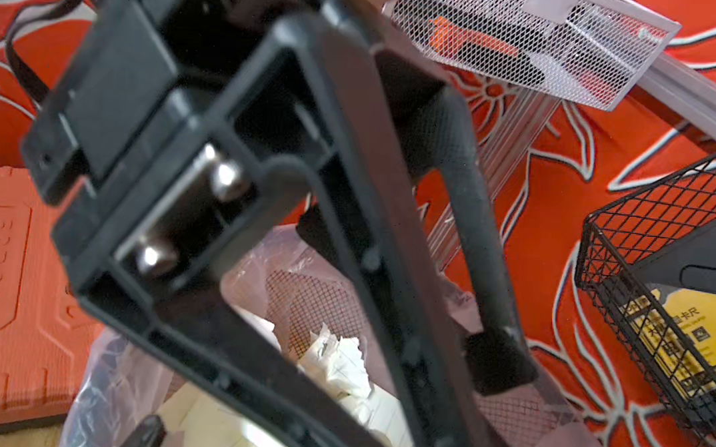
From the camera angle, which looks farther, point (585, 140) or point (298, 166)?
point (585, 140)

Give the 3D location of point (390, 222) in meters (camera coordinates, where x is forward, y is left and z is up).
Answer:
(0.064, -0.004, 0.001)

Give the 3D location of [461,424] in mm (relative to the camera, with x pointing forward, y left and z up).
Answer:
(71, -15, -27)

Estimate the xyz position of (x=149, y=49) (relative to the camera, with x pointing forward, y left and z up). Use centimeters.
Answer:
(6.8, 3.4, 2.7)

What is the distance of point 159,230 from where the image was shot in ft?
0.242

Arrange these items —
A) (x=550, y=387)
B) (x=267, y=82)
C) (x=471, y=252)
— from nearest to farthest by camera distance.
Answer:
(x=267, y=82), (x=471, y=252), (x=550, y=387)

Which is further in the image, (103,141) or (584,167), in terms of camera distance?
(584,167)

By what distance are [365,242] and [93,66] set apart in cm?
5.6

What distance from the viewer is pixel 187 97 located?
6.7cm

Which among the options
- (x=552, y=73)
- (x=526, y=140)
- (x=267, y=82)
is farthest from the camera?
(x=526, y=140)

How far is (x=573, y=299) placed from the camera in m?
0.531

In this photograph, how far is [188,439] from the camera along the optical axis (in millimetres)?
246

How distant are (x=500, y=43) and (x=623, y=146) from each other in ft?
0.673

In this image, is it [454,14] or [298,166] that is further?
[454,14]

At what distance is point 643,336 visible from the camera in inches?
11.77

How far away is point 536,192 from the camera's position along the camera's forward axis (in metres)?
0.595

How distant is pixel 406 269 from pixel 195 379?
0.043 metres

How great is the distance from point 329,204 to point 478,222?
0.249ft

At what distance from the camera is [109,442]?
149mm

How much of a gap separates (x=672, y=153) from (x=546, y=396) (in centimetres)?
30.9

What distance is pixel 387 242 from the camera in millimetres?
65

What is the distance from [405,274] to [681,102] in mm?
451

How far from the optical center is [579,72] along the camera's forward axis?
404 millimetres
